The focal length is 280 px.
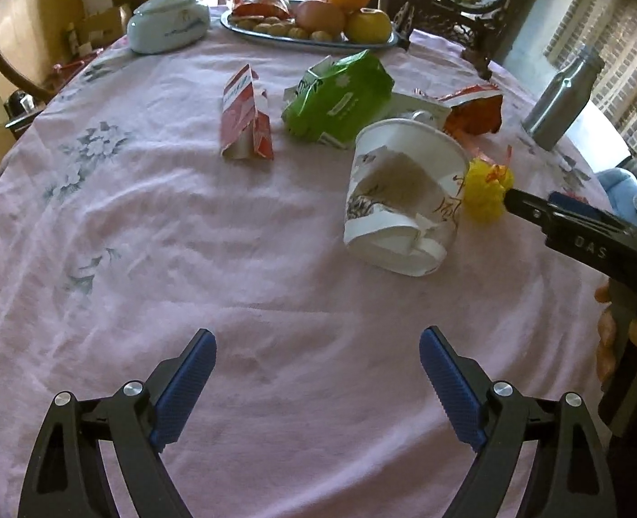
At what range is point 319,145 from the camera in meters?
0.214

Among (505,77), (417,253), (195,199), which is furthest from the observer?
(505,77)

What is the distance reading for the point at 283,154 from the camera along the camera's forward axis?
7.96 inches

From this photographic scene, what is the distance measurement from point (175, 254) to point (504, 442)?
176mm

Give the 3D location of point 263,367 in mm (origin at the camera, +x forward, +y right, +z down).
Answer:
(133, -28, 56)

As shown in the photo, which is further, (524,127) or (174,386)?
(524,127)

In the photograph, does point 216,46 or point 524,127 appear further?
point 524,127

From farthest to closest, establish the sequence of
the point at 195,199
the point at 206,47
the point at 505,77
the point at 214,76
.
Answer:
the point at 505,77
the point at 206,47
the point at 214,76
the point at 195,199

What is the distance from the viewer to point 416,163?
0.155 metres

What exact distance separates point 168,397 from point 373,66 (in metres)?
0.226

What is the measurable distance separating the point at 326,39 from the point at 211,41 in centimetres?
17.5

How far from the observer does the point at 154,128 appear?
198 millimetres

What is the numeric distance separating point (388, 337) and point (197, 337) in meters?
0.102

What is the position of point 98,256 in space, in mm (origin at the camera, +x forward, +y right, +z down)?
(140, -143, -1)

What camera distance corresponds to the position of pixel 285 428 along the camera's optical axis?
0.120 m

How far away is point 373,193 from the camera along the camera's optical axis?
157 mm

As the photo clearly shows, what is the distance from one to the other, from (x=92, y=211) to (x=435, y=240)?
0.232 metres

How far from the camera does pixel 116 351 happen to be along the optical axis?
0.118 meters

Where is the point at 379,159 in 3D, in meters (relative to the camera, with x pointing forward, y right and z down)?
(0.153, 0.036, -0.058)

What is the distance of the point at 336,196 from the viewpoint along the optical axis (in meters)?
0.190

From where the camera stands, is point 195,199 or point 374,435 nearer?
point 374,435

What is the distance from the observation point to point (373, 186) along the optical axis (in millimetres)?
156

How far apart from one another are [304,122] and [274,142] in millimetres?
31
